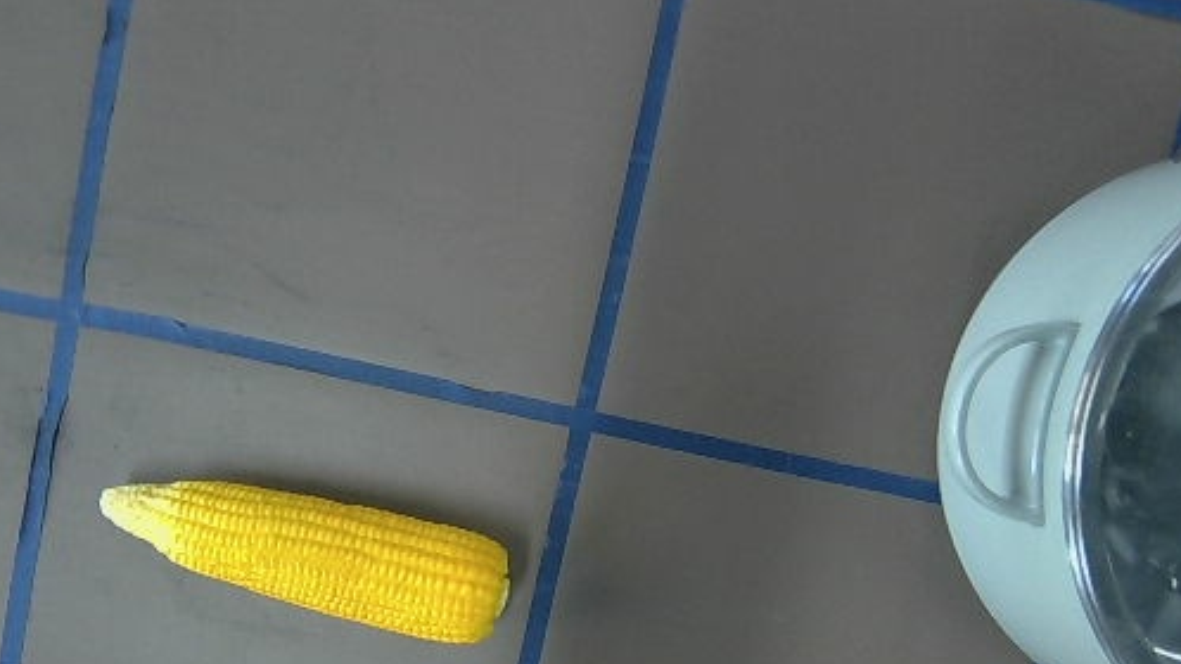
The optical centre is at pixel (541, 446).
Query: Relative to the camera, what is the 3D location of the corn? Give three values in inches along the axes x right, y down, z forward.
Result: (-2.4, 2.1, 18.6)
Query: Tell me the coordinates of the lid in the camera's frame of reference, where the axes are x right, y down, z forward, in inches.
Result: (11.0, 0.7, 19.0)
